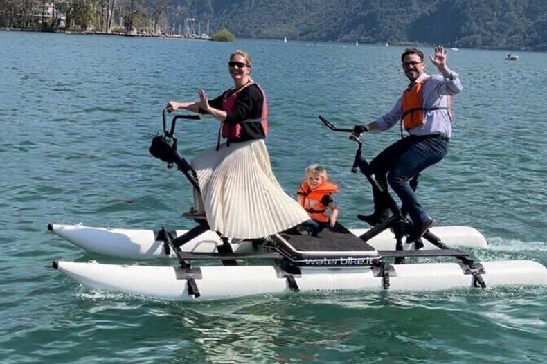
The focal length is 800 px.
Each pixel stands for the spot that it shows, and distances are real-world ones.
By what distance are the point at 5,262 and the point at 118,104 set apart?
63.7ft

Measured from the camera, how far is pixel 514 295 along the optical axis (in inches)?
358

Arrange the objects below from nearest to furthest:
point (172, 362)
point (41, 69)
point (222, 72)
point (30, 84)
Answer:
point (172, 362) → point (30, 84) → point (41, 69) → point (222, 72)

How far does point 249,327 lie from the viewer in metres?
7.96

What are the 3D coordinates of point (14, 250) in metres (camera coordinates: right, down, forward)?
(-3.31, 0.87, 10.26)

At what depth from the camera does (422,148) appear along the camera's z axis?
914cm

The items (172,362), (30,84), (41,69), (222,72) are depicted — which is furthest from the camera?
(222,72)

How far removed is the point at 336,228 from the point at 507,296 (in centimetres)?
212

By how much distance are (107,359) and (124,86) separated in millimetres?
30452

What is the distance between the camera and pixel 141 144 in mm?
19848

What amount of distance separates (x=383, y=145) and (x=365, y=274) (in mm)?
12456

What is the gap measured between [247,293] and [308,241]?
1025 mm

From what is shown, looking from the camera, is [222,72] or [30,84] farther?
[222,72]

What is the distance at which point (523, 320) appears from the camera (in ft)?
27.5

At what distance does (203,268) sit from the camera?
867cm

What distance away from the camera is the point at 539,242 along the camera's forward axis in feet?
37.2

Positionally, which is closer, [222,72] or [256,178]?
[256,178]

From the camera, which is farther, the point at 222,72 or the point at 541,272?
the point at 222,72

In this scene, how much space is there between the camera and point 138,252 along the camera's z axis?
9822 mm

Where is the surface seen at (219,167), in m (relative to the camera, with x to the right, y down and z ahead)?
(-0.60, -0.16, 8.85)

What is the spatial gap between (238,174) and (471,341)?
302 centimetres

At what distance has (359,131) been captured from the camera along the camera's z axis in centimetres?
973

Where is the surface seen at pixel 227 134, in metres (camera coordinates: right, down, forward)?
(-0.50, -0.52, 8.75)
